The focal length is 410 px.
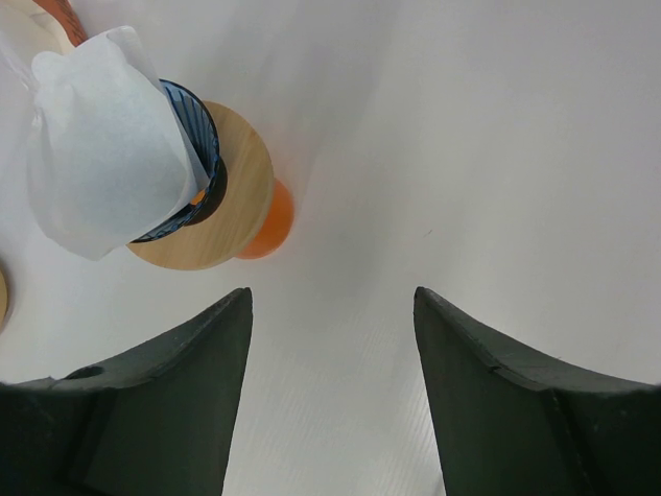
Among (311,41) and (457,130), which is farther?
(311,41)

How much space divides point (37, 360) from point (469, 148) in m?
0.503

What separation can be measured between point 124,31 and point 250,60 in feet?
0.806

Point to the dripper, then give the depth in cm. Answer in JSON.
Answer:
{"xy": [209, 139], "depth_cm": 22.8}

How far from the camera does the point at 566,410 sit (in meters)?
0.051

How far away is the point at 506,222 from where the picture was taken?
379 mm

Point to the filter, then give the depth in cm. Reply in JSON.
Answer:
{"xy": [100, 135], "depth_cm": 19.1}

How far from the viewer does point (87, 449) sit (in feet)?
0.187

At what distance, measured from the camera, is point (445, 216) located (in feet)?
1.274

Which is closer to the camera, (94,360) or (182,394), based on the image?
(182,394)

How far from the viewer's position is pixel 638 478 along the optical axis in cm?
4.4

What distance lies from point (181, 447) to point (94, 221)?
148 millimetres

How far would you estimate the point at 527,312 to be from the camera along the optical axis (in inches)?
14.43

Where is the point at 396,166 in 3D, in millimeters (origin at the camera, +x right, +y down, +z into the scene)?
(65, -80, 402)

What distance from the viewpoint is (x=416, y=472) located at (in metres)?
0.366

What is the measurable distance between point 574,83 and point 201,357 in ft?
1.421

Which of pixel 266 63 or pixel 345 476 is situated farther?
pixel 266 63

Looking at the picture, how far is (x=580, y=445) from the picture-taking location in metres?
0.054

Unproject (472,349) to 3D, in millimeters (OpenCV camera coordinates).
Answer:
(31, 22, 88)
